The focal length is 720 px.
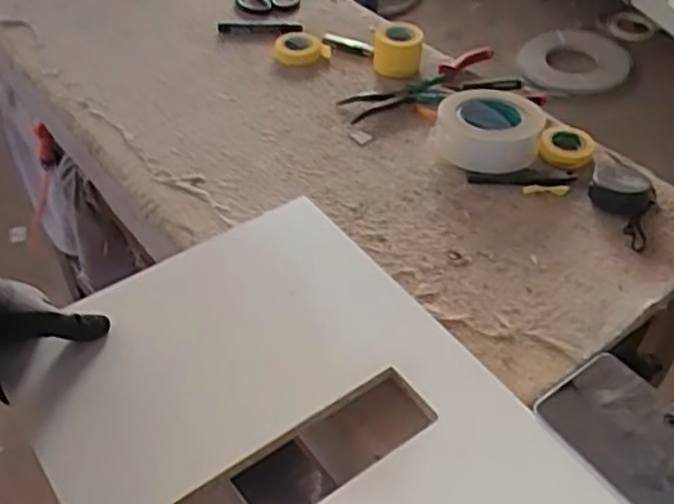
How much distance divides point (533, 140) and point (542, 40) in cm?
174.8

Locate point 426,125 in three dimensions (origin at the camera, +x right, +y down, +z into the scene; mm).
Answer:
(109, -154, 873)

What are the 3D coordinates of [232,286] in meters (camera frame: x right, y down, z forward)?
(-0.100, 0.033, 0.688)

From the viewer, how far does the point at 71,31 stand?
107.4 cm

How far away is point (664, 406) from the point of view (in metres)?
0.60

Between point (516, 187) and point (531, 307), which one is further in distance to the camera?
point (516, 187)

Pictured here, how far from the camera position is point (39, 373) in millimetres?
628

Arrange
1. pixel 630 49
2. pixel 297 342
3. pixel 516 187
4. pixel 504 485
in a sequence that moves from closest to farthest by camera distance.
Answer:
pixel 504 485
pixel 297 342
pixel 516 187
pixel 630 49

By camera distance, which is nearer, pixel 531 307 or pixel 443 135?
pixel 531 307

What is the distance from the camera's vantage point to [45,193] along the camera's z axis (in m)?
1.37

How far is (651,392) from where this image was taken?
0.61 metres

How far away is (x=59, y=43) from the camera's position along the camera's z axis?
106.0cm

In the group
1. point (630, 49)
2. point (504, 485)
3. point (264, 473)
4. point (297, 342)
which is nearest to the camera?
point (504, 485)

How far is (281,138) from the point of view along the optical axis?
2.952 feet

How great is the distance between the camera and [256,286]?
2.263ft

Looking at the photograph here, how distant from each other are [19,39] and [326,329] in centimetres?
69.9

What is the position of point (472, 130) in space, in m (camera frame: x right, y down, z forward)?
(0.158, -0.141, 0.837)

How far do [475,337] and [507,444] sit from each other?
121 mm

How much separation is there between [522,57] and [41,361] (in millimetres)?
2110

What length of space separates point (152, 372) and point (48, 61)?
588mm

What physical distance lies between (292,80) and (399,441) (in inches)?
22.04

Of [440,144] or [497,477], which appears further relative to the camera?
[440,144]

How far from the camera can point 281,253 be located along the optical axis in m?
0.73
